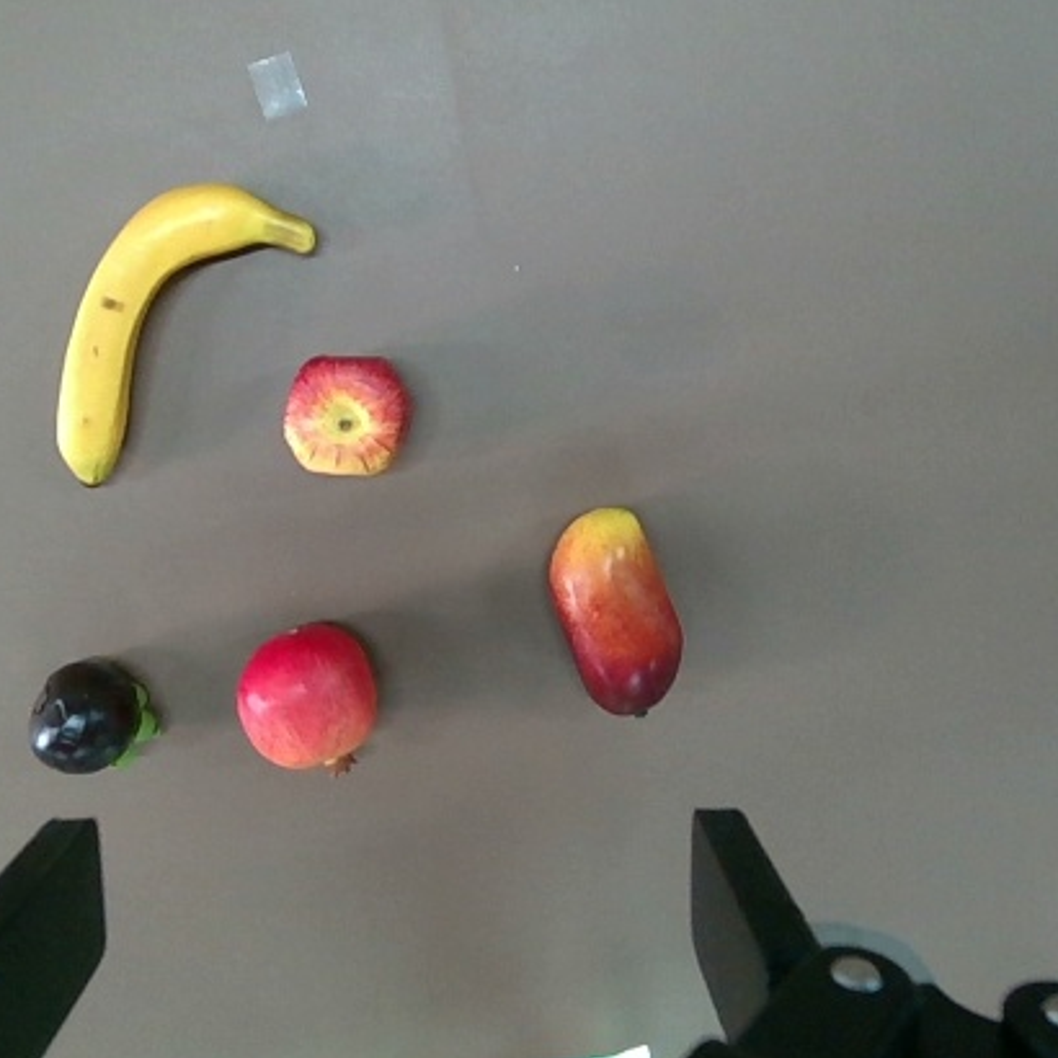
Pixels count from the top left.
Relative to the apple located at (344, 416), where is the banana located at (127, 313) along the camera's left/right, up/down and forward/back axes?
115 millimeters left, 54 millimeters up and 9 millimeters forward
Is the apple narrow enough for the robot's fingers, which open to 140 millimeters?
yes
